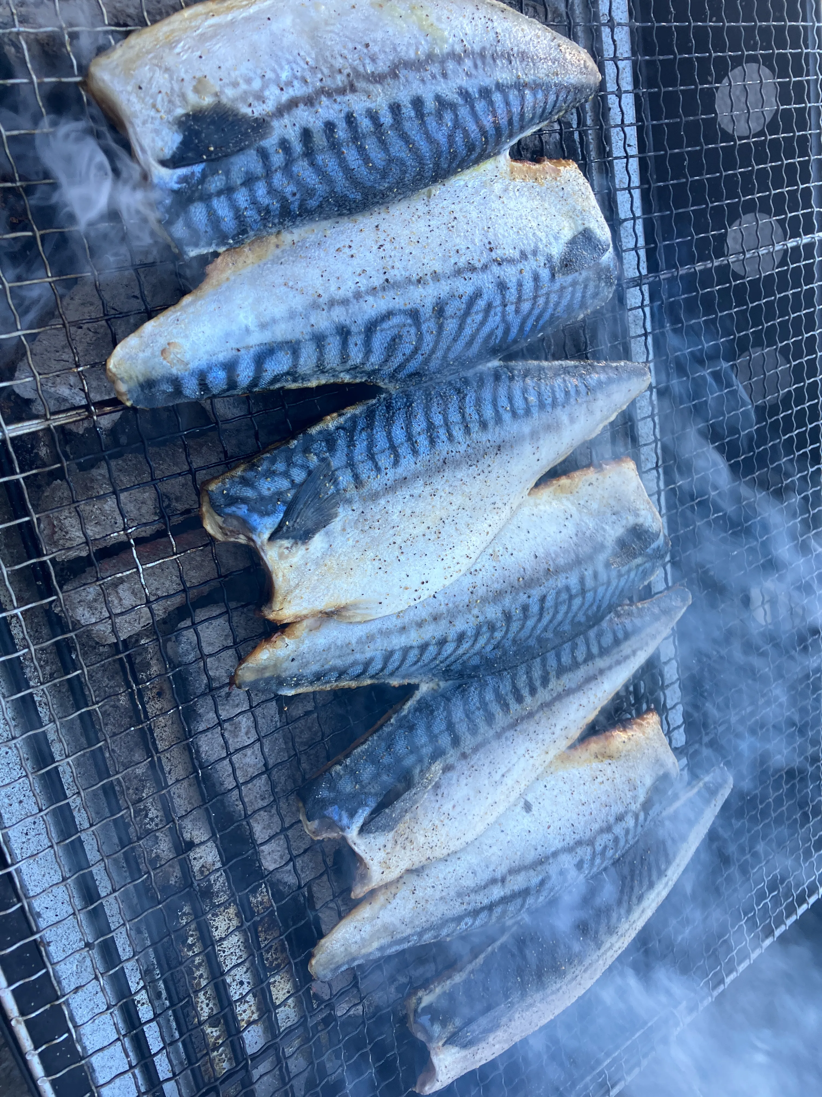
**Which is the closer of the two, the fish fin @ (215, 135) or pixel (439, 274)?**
fish fin @ (215, 135)

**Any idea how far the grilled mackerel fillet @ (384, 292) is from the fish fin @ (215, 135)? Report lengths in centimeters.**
9.5

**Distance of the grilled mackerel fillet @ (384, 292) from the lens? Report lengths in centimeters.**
38.9

